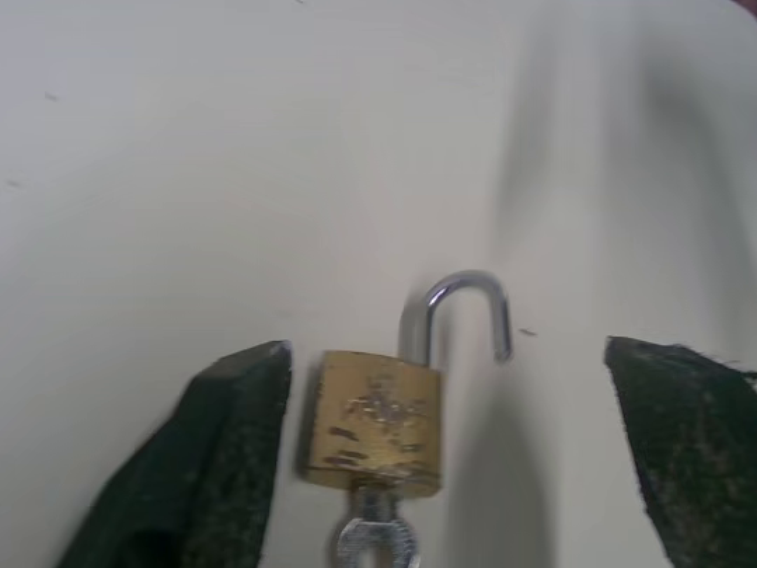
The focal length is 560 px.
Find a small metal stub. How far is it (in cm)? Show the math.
Pixel: (377, 536)
Edge pixels: (338, 539), (415, 539)
Span in pixels = 415 - 338 = 77 px
Physical span: about 1.5 cm
Distance from the camera = focal length * physical span / span in pixels = 560 * 1.5 / 77 = 10.9 cm
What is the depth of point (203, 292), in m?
0.111
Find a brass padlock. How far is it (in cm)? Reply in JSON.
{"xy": [377, 422], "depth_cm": 10.2}
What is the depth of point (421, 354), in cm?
12.3
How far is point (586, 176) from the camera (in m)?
0.198
